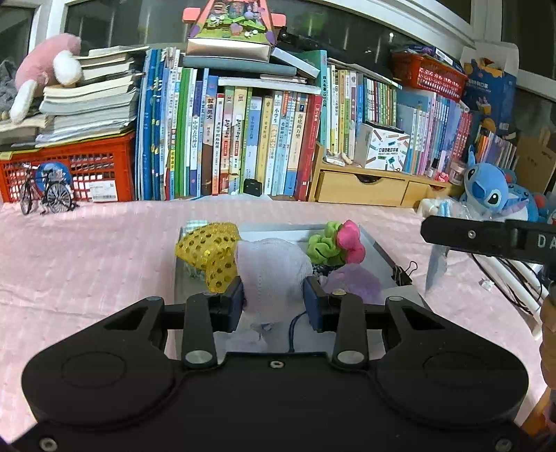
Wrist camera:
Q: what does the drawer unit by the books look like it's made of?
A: It looks like light-coloured wood.
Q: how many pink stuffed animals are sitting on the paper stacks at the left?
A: just one
Q: What distance separates the spot located at x=274, y=267 from the camera?
A: 5.5 inches
Q: How far does the camera sit from the yellow sequined pouch located at x=212, y=250?
A: 10.0 inches
Q: Determine whether the blue plush located at x=487, y=187 or the white tray located at x=378, y=250 is closer to the camera.
A: The white tray
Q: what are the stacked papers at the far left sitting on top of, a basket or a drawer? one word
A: basket
